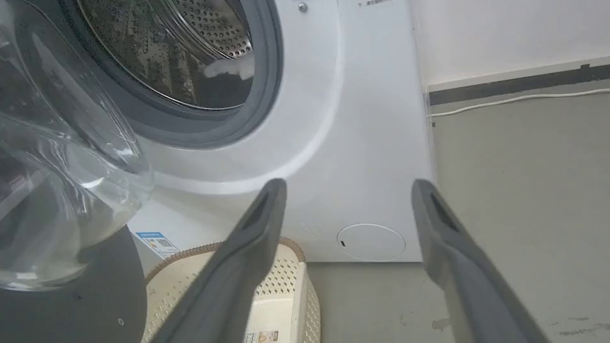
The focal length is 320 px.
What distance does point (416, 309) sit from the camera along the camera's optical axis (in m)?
0.502

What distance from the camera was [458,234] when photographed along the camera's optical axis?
0.084 meters

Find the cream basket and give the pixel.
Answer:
(292, 275)

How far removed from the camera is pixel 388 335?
1.608 feet

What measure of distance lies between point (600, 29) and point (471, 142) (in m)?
0.395

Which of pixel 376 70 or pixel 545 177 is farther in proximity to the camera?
pixel 545 177

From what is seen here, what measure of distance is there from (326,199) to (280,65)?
20.0cm

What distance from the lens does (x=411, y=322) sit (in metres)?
0.489

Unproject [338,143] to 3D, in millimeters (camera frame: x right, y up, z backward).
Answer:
(41, 35, -383)

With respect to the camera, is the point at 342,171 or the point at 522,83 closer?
the point at 342,171

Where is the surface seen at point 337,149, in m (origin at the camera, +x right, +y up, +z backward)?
(0.041, 0.027, -0.390)

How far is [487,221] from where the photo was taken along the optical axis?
1.853 ft

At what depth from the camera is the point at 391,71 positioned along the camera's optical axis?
0.302 meters

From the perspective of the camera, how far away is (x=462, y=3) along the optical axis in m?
0.690

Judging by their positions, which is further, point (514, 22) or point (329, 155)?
point (514, 22)

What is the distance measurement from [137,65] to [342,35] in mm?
394

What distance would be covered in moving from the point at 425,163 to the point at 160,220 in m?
0.499

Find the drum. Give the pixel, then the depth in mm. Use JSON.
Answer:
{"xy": [176, 27], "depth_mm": 602}

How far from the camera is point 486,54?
0.751 m
